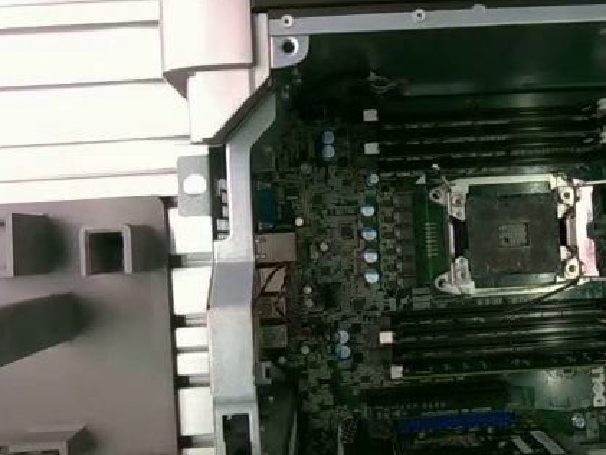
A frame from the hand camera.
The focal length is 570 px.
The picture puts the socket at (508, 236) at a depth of 35.5 centimetres.
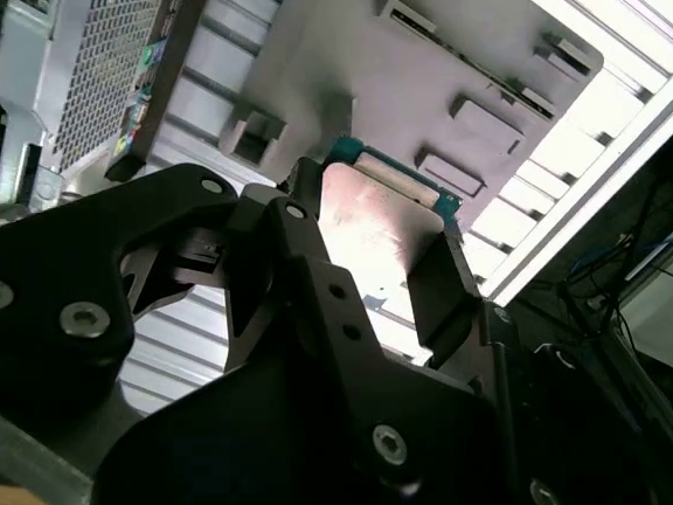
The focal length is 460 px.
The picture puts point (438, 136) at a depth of 35.7 centimetres.
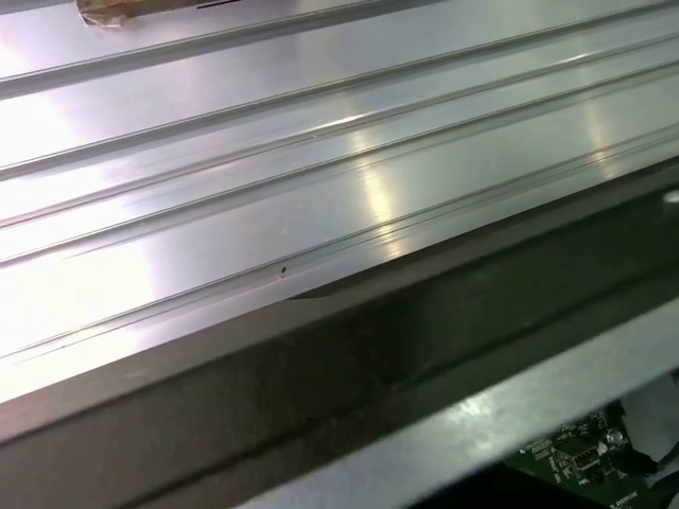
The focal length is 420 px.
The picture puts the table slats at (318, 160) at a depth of 21.0 centimetres.
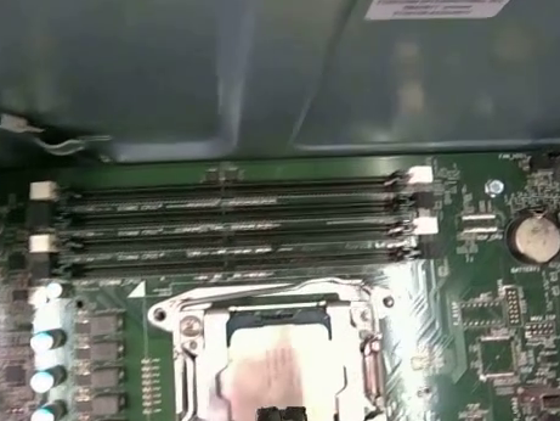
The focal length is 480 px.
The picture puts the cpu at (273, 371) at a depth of 18.6 centimetres.
